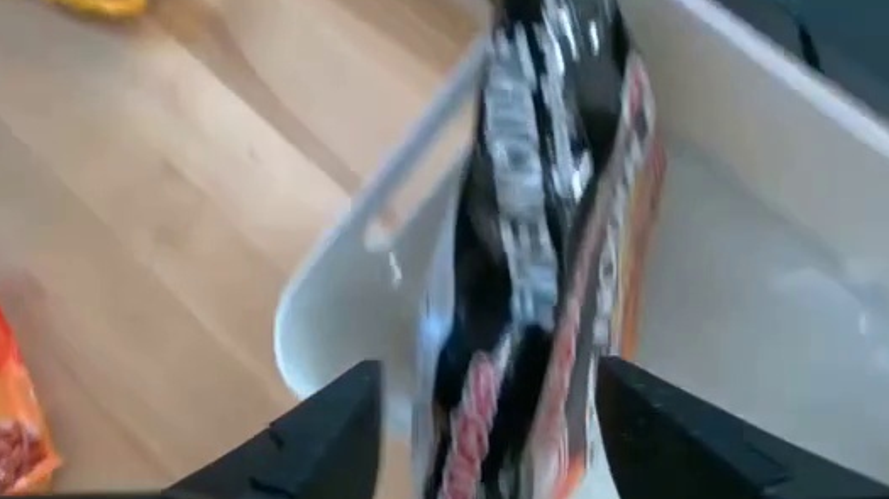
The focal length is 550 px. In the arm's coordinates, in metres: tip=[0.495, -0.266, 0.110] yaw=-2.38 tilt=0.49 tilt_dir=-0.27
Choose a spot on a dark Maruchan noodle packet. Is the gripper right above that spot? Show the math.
Dark Maruchan noodle packet: at (542, 269)
Spot straight below the gripper: (495, 380)
Error right in the image ≈ 0.009 m
Error up in the image ≈ 0.021 m
Image right, in the arm's axes = (cos(yaw), sin(yaw)) = (cos(-2.38), sin(-2.38)) = (-0.724, -0.690)
Image up, in the arm's axes = (-sin(yaw), cos(yaw)) = (0.690, -0.724)
Move = error right × image right + error up × image up = 0.009 × (-0.724, -0.690) + 0.021 × (0.690, -0.724) = (0.008, -0.021) m
Target = tip + move = (0.495, -0.266) + (0.008, -0.021) = (0.503, -0.287) m
Distance to move = √(0.008² + (-0.021)²) = 0.022 m
Lined up (within 0.02 m)? 0.022 ≥ 0.02, so no
